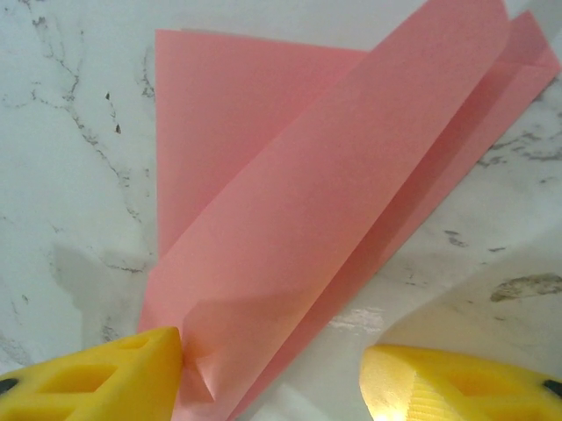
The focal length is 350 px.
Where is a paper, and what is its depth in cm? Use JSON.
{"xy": [291, 144], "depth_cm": 7.9}
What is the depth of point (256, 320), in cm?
9.5
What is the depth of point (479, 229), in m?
0.070
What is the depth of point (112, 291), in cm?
13.2
